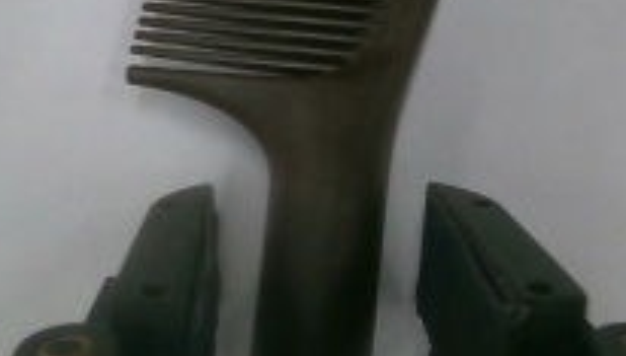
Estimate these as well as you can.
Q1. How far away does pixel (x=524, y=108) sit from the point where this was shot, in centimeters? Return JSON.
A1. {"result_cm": 12.3}

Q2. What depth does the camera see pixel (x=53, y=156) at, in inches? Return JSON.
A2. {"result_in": 4.4}

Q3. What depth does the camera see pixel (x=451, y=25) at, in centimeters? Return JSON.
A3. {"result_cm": 12.3}

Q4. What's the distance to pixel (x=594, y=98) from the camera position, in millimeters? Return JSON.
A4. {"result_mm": 124}

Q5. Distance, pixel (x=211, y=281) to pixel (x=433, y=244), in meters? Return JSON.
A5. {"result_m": 0.031}

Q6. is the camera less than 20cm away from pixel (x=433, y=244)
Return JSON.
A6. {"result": true}

